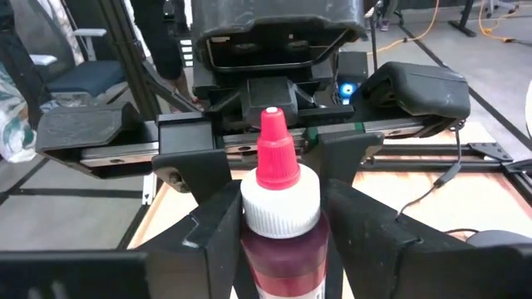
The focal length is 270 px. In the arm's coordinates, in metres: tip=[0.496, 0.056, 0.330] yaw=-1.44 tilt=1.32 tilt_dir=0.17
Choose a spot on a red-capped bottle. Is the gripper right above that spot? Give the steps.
Red-capped bottle: pixel (282, 219)
Spot straight below the gripper: (290, 193)
Offset right in the picture ≈ -0.003 m
Offset up in the picture ≈ -0.024 m
Picture right, in the arm's axes = (cos(yaw), sin(yaw)) = (cos(-1.44), sin(-1.44)) = (0.130, -0.991)
Picture up, in the arm's axes = (-sin(yaw), cos(yaw)) = (0.991, 0.130)
Move = offset right × picture right + offset up × picture up = -0.003 × (0.130, -0.991) + (-0.024) × (0.991, 0.130) = (-0.024, 0.000) m
Goal = tip + move = (0.496, 0.056) + (-0.024, 0.000) = (0.472, 0.056) m
Length of the move = √((-0.024)² + 0.000²) = 0.024 m
Lined up (within 0.02 m)? 0.024 ≥ 0.02, so no
